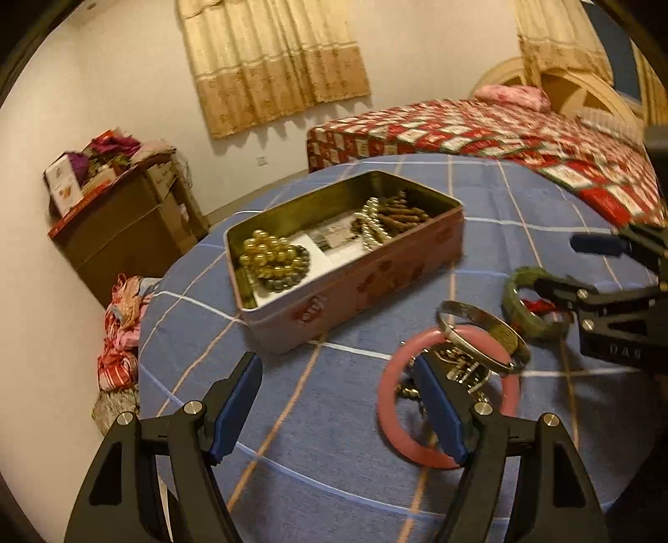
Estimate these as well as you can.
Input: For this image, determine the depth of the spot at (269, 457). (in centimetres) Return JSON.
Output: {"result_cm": 12.1}
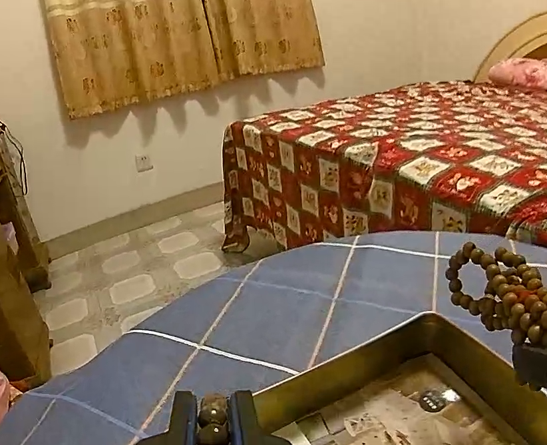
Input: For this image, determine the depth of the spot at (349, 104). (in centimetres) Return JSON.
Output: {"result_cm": 147.0}
